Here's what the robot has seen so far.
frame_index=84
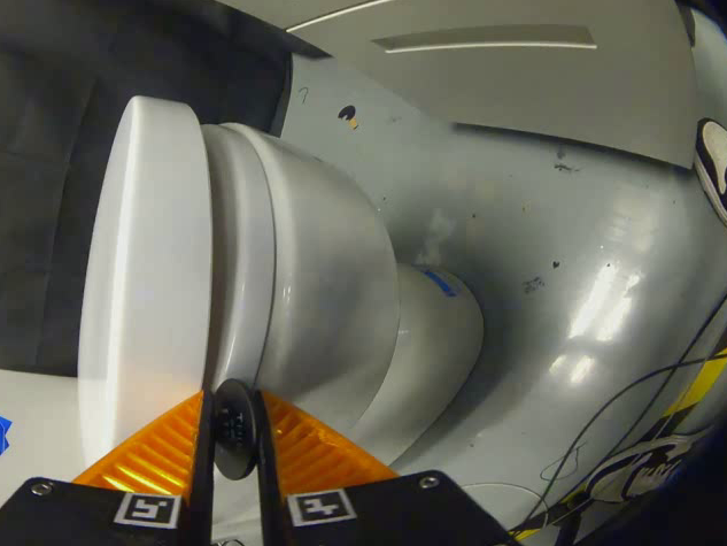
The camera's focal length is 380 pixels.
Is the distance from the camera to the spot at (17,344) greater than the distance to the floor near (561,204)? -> yes
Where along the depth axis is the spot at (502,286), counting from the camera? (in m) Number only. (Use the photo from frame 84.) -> 0.498
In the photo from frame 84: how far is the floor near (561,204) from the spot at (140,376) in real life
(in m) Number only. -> 0.503
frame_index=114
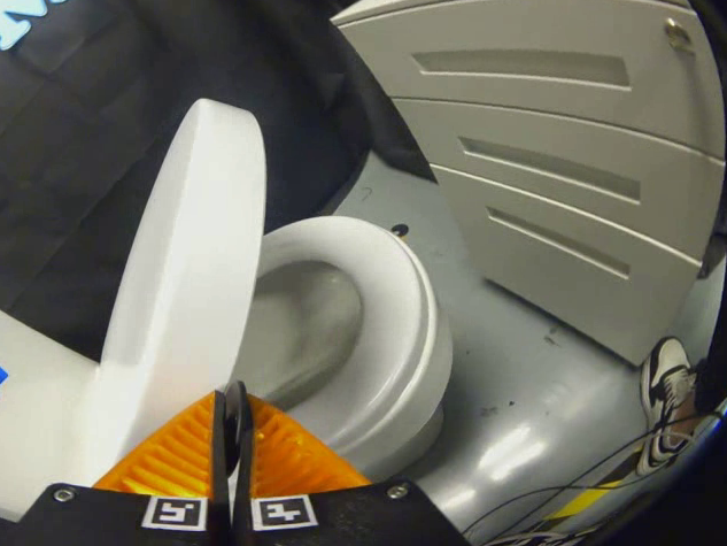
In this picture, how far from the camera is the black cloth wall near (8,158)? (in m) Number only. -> 0.559
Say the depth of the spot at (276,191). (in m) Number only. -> 1.000
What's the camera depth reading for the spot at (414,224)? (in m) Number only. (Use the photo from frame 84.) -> 0.593
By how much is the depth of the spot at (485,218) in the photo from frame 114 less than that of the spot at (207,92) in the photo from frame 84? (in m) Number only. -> 0.288
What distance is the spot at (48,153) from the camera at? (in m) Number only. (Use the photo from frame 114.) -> 0.619
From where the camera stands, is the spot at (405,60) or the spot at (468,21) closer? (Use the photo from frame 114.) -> spot at (468,21)
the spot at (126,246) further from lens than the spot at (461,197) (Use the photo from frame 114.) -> yes
